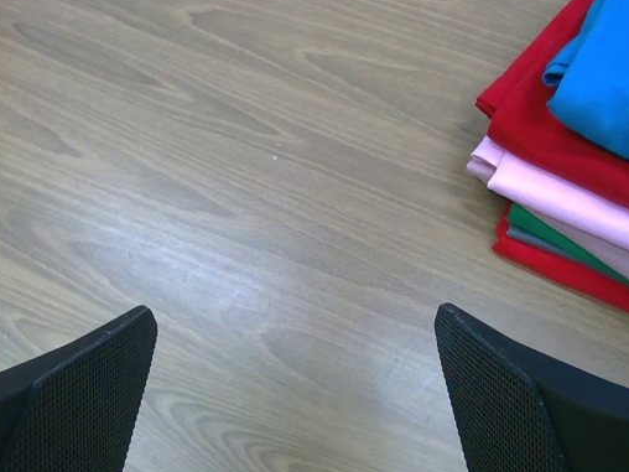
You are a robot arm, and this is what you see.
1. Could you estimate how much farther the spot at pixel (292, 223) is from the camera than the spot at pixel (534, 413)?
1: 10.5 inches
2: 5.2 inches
1
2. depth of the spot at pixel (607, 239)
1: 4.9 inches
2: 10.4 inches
2
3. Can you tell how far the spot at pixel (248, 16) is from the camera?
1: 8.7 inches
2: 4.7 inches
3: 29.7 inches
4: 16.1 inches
4
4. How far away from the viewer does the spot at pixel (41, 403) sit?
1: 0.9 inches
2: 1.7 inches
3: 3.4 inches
3
